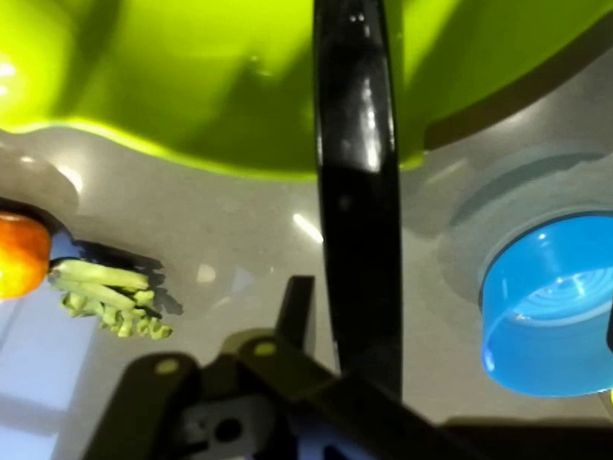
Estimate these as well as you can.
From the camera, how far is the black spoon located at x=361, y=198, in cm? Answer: 12.6 cm or so.
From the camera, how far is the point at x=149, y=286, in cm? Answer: 32.4 cm or so.
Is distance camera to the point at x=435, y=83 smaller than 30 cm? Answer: Yes
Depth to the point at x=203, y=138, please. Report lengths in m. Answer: That's 0.149 m.
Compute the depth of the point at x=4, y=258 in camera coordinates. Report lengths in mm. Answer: Roughly 258 mm.
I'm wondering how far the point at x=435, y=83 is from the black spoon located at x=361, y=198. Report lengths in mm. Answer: Approximately 51 mm.
